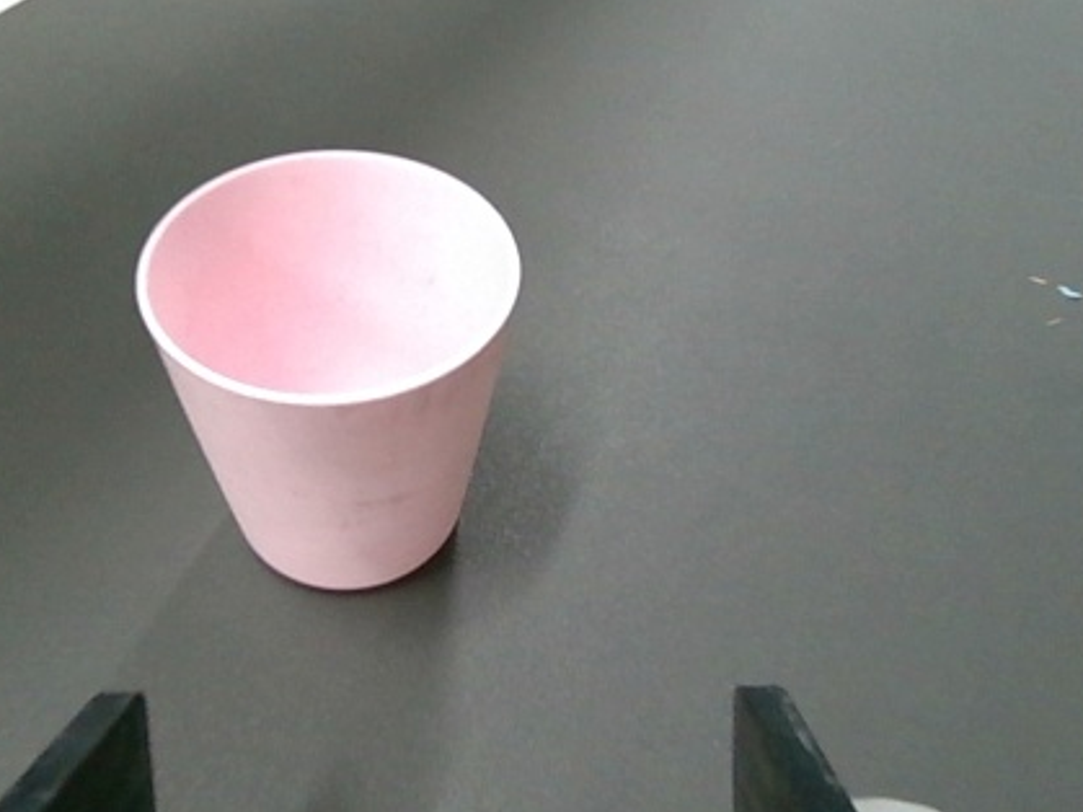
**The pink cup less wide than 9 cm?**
yep

